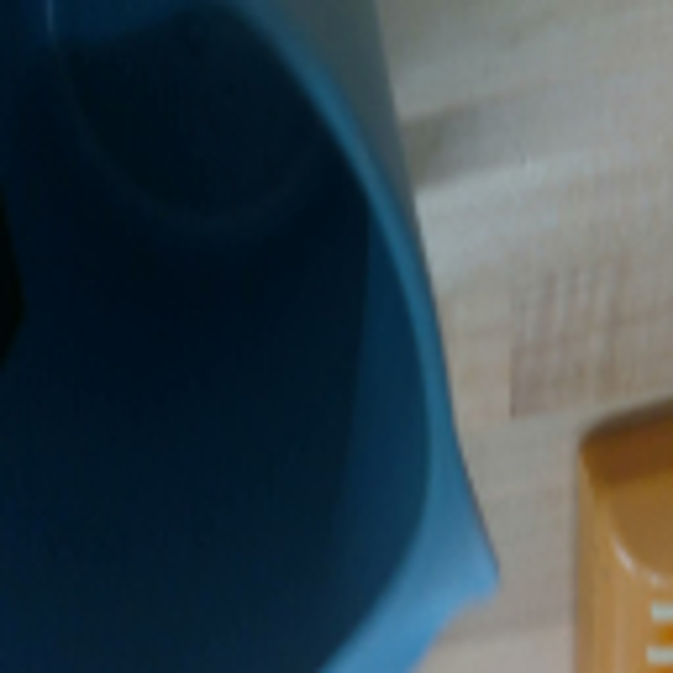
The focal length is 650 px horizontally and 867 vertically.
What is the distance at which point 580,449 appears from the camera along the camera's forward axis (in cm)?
20.3

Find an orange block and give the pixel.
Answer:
(633, 565)

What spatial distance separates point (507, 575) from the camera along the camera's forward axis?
0.23 meters

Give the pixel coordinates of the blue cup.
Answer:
(197, 318)

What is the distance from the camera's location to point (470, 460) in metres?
0.21
